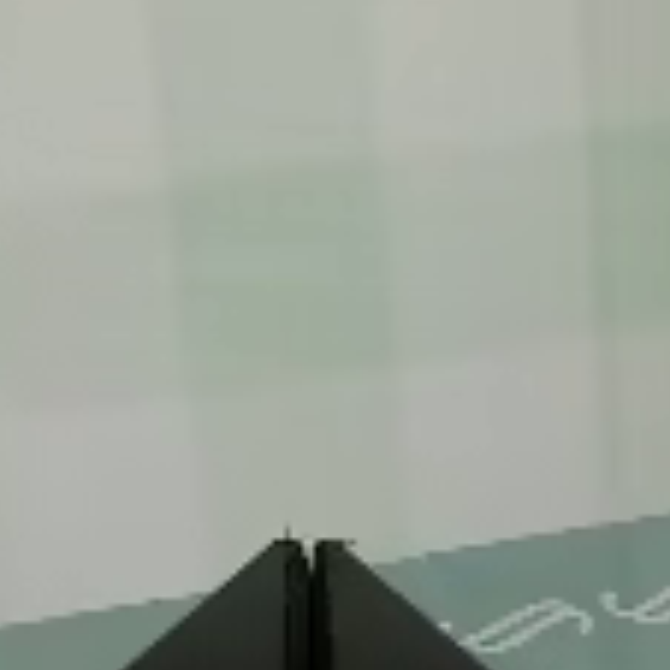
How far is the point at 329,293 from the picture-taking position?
10.53 inches

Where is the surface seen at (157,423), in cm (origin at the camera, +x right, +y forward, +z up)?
(-3.3, 26.6, -1.7)

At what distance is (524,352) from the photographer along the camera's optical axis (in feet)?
0.91

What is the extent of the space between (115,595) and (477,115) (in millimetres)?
114

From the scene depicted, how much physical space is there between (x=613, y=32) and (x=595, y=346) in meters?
0.06

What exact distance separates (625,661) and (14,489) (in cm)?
13.0

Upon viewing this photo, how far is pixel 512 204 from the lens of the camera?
271mm

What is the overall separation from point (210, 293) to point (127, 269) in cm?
1.6

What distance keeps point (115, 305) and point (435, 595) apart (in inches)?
3.42

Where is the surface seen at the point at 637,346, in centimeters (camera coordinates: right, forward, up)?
(6.0, 28.2, -0.2)

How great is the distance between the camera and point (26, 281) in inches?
10.08

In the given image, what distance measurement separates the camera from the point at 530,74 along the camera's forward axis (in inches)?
10.46

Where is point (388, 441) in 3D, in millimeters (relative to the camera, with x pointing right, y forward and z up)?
(10, 276, -21)

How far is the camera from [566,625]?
291mm

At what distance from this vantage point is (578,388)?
28.1 centimetres

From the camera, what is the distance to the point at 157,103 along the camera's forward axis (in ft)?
0.83

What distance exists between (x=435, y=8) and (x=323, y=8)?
0.068ft

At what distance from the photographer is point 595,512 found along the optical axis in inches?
11.33
